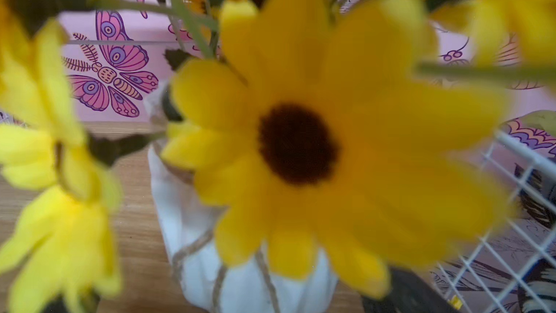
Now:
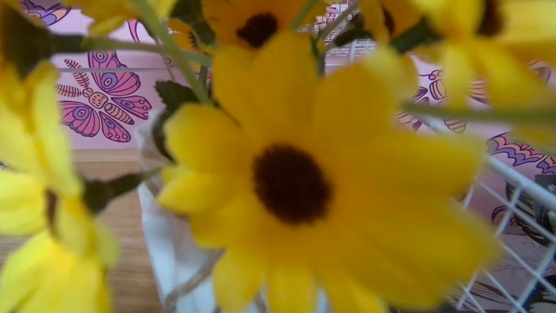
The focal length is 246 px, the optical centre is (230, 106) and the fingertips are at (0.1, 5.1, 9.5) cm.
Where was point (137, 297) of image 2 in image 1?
[146, 258]
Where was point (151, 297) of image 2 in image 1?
[160, 258]
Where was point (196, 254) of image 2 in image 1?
[202, 217]
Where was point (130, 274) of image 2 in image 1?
[139, 237]
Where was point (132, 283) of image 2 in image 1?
[142, 245]
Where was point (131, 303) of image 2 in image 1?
[141, 262]
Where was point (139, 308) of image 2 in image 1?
[148, 267]
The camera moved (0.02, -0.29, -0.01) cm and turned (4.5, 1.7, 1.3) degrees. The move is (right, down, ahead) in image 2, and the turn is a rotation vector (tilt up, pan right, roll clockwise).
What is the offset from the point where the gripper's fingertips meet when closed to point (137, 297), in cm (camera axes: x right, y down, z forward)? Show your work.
Match in image 1: (146, 258)
Lens distortion: small
Corrected for the turn = (146, 258) rotated by (-4.5, -1.7, -1.3) degrees = (137, 290)
Disparity in y = 290 - 297 = -7 px, too small to triangulate
Estimated depth ≈ 11.6 cm
Right of the camera ≈ -4.4 cm
Down from the camera ≈ 8.4 cm
From the fingertips = (right, down, depth) - fingertips = (-4.4, 8.4, 11.6) - (0.1, 5.1, 9.5) = (-4.5, 3.3, 2.1) cm
If I closed now, would that point be between the fingertips? no
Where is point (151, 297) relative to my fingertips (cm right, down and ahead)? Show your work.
Match in image 1: (160, 258)
Lens distortion: small
Corrected for the turn = (160, 258) rotated by (-4.5, -1.7, -1.3) degrees = (152, 289)
Disparity in y = 289 - 297 = -8 px, too small to triangulate
Estimated depth ≈ 11.6 cm
Right of the camera ≈ -3.7 cm
Down from the camera ≈ 8.4 cm
From the fingertips = (right, down, depth) - fingertips = (-3.7, 8.4, 11.6) - (0.1, 5.1, 9.5) = (-3.8, 3.3, 2.1) cm
If I closed now, would that point be between the fingertips? no
